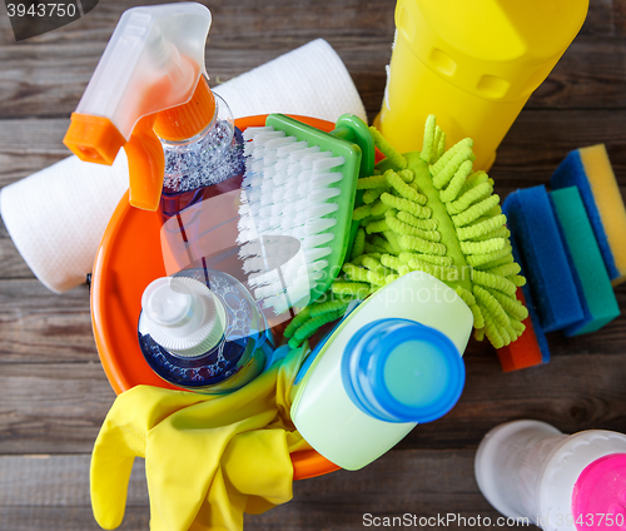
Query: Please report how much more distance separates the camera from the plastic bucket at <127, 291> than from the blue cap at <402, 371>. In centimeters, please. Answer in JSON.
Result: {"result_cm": 15.7}
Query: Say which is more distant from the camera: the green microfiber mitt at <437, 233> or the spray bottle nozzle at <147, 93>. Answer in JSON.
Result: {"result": "green microfiber mitt"}
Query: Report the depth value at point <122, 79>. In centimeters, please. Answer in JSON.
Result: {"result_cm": 32.1}
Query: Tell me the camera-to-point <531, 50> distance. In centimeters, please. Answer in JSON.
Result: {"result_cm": 39.2}
